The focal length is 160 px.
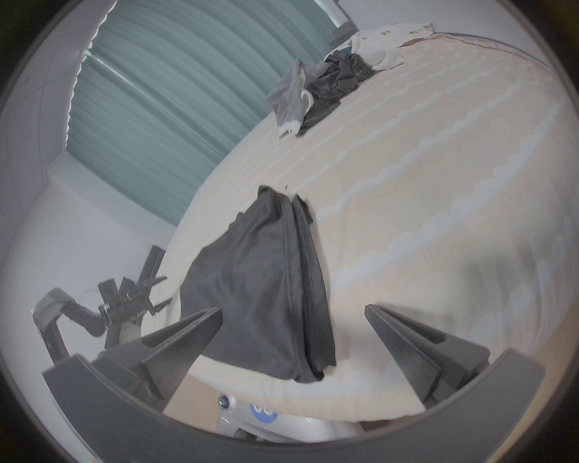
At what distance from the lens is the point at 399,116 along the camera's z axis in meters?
0.157

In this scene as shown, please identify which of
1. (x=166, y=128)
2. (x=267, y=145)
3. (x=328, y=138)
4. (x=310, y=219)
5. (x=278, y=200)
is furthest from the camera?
(x=166, y=128)

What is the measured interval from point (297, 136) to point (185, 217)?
1.088 meters

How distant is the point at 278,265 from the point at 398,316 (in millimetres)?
111

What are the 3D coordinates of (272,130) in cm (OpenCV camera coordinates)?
(-6.7, -41.3, 56.6)

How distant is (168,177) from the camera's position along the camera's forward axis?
165.0 centimetres

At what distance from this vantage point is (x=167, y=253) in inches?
36.12

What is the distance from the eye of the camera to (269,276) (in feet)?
0.497

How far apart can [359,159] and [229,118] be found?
1.646 meters

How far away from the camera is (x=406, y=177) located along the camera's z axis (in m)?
0.120

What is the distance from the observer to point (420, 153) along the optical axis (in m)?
0.118

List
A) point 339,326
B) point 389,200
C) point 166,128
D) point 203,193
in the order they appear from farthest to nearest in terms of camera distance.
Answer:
point 166,128 > point 203,193 > point 389,200 > point 339,326

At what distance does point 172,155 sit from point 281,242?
81.33 inches

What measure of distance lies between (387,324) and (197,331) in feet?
0.317

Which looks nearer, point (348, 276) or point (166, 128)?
point (348, 276)

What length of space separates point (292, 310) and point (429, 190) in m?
0.152

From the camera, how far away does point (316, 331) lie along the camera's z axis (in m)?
0.105

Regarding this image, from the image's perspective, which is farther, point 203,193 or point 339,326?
point 203,193

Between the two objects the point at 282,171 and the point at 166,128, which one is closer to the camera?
the point at 282,171

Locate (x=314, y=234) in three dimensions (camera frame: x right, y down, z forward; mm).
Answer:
(27, 3, 163)

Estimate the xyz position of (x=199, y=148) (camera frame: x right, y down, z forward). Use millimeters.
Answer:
(-994, -923, 1454)

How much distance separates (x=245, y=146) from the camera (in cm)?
81.4

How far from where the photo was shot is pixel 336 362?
8.9cm
